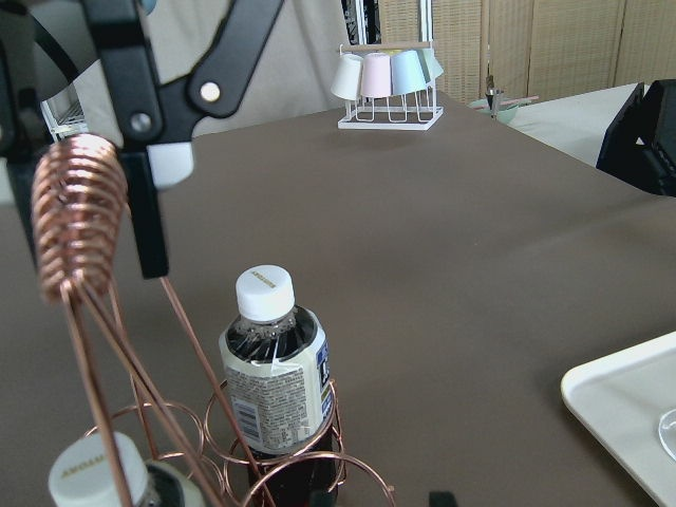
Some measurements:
Q1. Range to point column 279, row 377?
A: 52.8 cm
B: 26.6 cm
A1. B

Q2. When you look at this picture and think about how far things are from the camera, which would you say is nearer, point column 487, row 42 or point column 210, row 137?
A: point column 210, row 137
B: point column 487, row 42
A2. A

Q3. Figure out whether point column 274, row 199 or point column 100, row 373 is nearer the camera.
A: point column 100, row 373
B: point column 274, row 199
A3. A

Q4. Which has the larger distance to the camera, point column 334, row 361 or point column 353, row 143?
A: point column 353, row 143
B: point column 334, row 361
A4. A

Q5. Give the 3D distance separating point column 353, row 143 and point column 210, row 137.
A: 12.6 cm
B: 6.9 cm
C: 41.7 cm
D: 22.9 cm
A5. C

